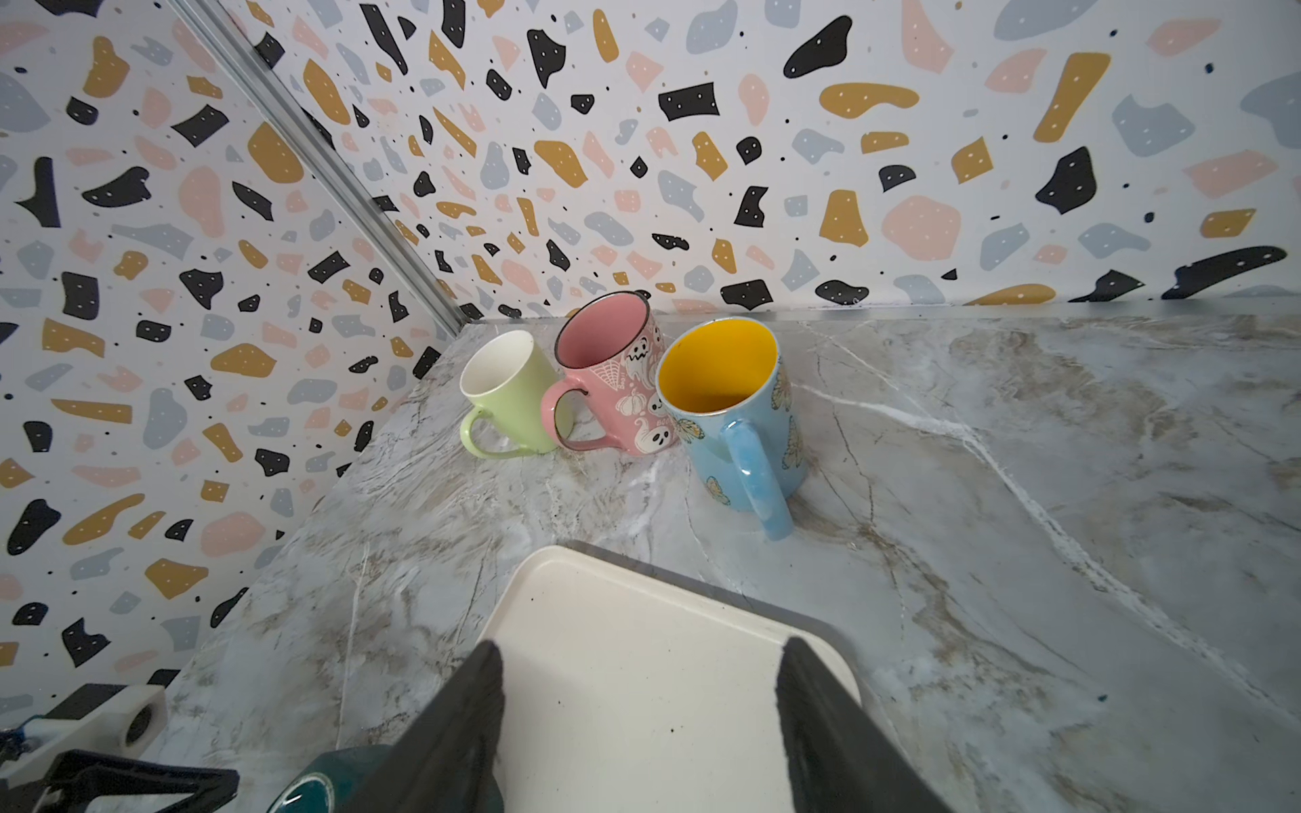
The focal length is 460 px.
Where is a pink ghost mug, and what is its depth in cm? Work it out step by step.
Position in the image: (612, 320)
Endpoints: (591, 302), (611, 447)
Size in the image = √((611 − 591)² + (447 − 302)²) = 146 px
True size ≈ 12.3 cm
Distance = focal length × true size / size in the image = 460 × 12.3 / 146 = 38.8 cm
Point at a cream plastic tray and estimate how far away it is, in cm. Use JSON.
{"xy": [639, 723], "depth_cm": 28.7}
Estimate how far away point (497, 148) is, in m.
0.516
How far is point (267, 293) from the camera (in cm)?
60.6
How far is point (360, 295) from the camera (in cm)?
69.4
